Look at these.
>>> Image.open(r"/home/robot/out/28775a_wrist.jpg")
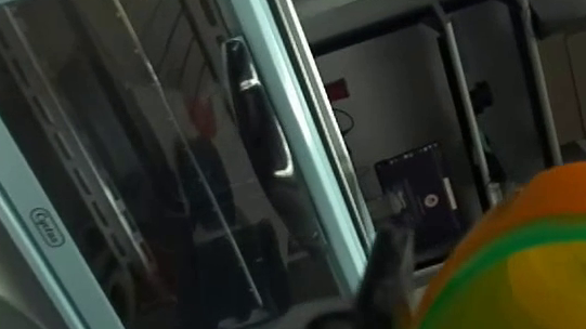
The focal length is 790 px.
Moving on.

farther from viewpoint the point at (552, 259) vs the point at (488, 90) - the point at (488, 90)
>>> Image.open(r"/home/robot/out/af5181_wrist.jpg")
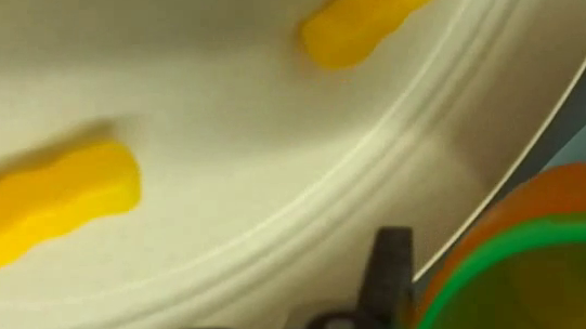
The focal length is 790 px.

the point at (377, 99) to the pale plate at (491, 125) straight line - 1.7 in
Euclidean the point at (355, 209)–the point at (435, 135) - 1.4 in
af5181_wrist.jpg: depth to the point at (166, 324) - 8.8 in
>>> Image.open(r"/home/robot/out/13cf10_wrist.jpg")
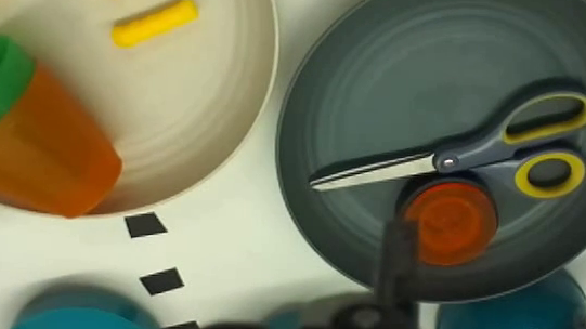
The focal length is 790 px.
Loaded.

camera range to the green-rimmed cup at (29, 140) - 19.1 in
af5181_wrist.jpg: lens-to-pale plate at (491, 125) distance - 9.9 in
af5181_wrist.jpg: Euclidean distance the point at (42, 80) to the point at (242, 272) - 4.0 in
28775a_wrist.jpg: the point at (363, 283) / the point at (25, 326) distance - 13.0 in
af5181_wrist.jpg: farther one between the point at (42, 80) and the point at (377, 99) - the point at (377, 99)
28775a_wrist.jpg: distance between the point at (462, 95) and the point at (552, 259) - 97.4 in
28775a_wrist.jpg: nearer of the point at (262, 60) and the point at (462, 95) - the point at (262, 60)
